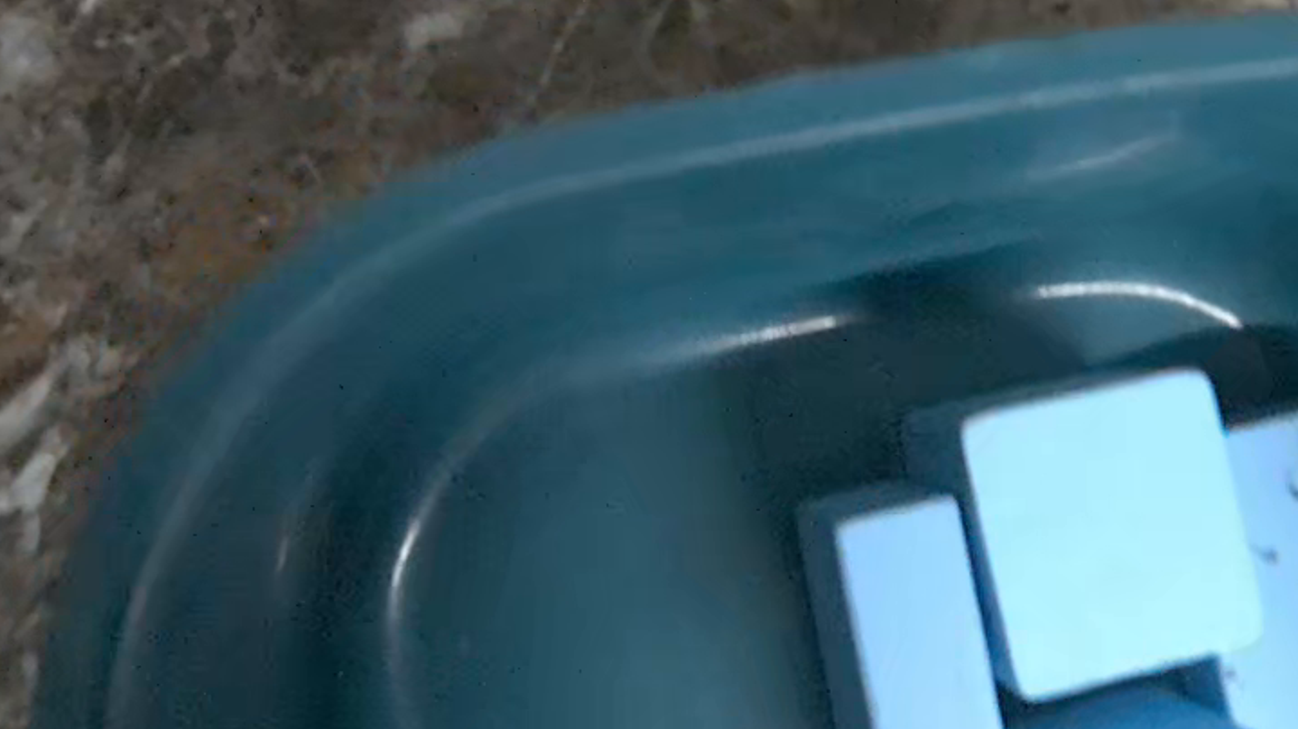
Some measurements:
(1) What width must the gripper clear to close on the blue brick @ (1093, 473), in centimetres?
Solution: About 3 cm
